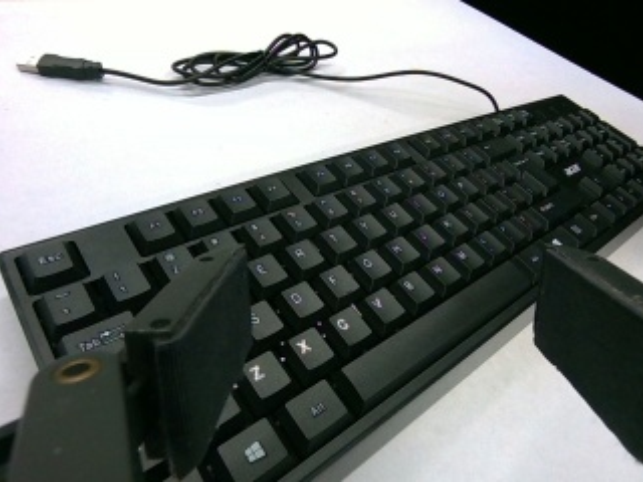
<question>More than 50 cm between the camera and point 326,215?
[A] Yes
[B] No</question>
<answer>B</answer>
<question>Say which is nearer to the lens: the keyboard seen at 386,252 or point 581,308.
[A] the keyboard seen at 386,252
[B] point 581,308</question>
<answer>B</answer>
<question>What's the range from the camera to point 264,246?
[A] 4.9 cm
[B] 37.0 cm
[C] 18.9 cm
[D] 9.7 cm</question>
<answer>C</answer>
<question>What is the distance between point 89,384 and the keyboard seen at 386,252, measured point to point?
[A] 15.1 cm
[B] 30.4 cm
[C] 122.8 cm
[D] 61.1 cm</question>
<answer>A</answer>
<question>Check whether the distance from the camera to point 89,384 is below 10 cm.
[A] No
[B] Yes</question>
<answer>B</answer>
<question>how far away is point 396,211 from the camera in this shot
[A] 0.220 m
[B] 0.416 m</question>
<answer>A</answer>
